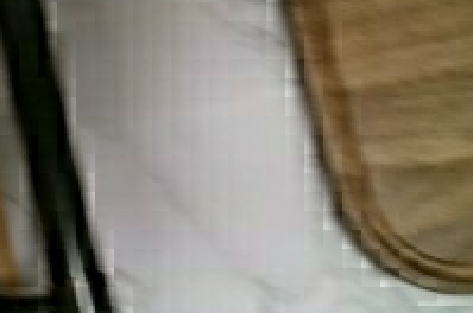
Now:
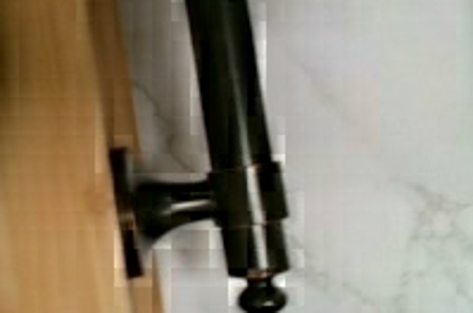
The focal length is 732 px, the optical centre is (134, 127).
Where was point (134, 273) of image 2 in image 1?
out of view
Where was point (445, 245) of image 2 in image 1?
out of view
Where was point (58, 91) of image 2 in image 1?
out of view
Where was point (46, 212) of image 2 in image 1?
out of view
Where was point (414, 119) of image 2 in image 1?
[253, 222]
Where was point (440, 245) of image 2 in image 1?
out of view
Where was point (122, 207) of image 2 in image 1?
out of view
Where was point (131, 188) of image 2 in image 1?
out of view
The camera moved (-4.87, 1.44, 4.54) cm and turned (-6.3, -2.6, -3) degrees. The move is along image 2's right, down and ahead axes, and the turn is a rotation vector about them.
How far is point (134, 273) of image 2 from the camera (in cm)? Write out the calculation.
In image 1: out of view, so can't triangulate
Depth ≈ 23.0 cm
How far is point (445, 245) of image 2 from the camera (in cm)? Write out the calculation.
In image 1: out of view, so can't triangulate
Depth ≈ 32.1 cm
